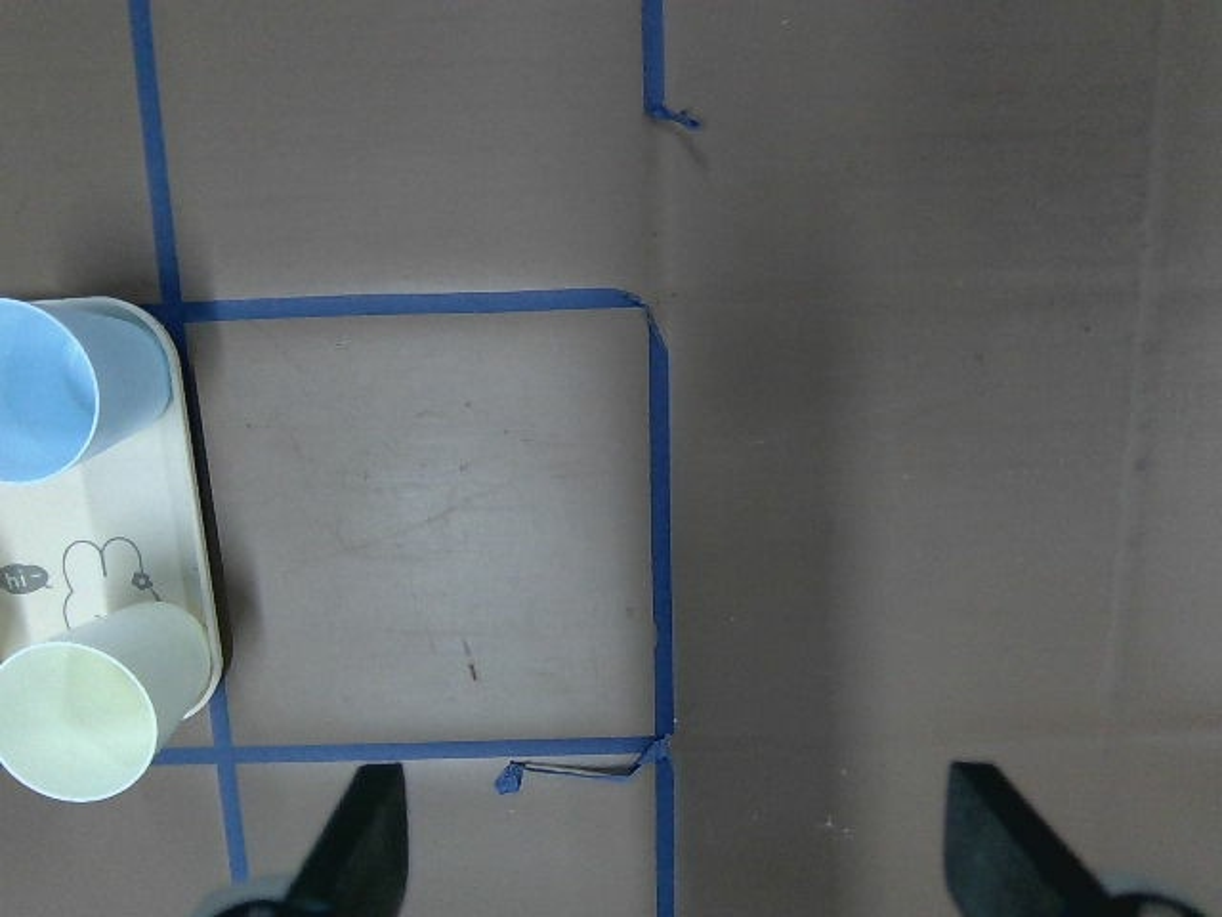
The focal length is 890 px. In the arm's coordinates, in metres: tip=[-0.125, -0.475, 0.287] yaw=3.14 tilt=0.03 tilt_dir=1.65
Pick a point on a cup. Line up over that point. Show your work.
Cup: pixel (96, 698)
Going straight down, the gripper lands at: (642, 492)
Error right in the picture ~ -0.282 m
Error up in the picture ~ -0.096 m
Picture right, in the arm's axes = (cos(yaw), sin(yaw)) = (cos(3.14), sin(3.14)) = (-1.000, 0.002)
Picture up, in the arm's axes = (-sin(yaw), cos(yaw)) = (-0.002, -1.000)
Move = error right * picture right + error up * picture up = -0.282 * (-1.000, 0.002) + (-0.096) * (-0.002, -1.000) = (0.282, 0.095) m
New position = tip + move = (-0.125, -0.475) + (0.282, 0.095) = (0.157, -0.380) m
Length of the move = sqrt(0.282**2 + 0.095**2) = 0.298 m
Lined up to begin with (within 0.02 m)? 0.298 >= 0.02, so no
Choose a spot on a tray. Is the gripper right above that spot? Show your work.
Tray: pixel (100, 539)
Going straight down, the gripper lands at: (642, 492)
Error right in the picture ~ -0.283 m
Error up in the picture ~ -0.018 m
Picture right, in the arm's axes = (cos(yaw), sin(yaw)) = (cos(3.14), sin(3.14)) = (-1.000, 0.002)
Picture up, in the arm's axes = (-sin(yaw), cos(yaw)) = (-0.002, -1.000)
Move = error right * picture right + error up * picture up = -0.283 * (-1.000, 0.002) + (-0.018) * (-0.002, -1.000) = (0.283, 0.017) m
New position = tip + move = (-0.125, -0.475) + (0.283, 0.017) = (0.158, -0.458) m
Length of the move = sqrt(0.283**2 + 0.017**2) = 0.284 m
Lined up (within 0.02 m)? 0.284 >= 0.02, so no
